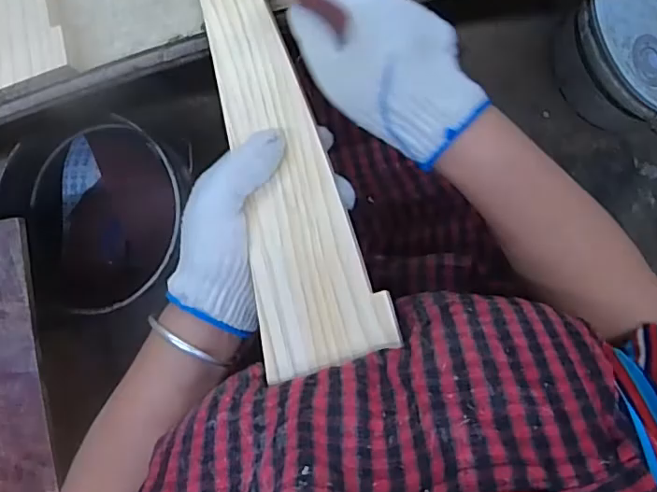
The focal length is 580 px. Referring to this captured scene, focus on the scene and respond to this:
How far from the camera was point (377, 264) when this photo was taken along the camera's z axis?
422mm

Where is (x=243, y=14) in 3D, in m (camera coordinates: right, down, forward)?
(-0.051, -0.154, 0.361)

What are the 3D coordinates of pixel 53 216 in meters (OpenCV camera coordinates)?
(-0.463, -0.050, 0.897)

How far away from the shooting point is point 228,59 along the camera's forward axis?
36.1 centimetres

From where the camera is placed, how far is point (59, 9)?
1.258ft

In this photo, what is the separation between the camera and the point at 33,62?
36.5 centimetres

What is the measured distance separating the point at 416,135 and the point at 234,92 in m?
0.123

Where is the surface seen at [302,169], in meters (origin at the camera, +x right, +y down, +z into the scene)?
(-0.015, -0.045, 0.338)

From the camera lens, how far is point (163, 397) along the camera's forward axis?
0.342m

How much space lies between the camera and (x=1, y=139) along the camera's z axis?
1017 millimetres

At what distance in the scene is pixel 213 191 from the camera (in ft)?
1.072

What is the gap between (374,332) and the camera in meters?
0.315

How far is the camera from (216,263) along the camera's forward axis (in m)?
0.330
